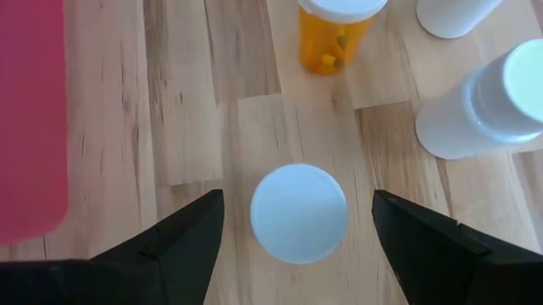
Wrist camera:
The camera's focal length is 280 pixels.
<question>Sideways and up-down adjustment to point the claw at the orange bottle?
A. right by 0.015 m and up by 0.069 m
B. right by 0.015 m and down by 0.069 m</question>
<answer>A</answer>
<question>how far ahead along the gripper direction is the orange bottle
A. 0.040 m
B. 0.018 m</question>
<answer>A</answer>
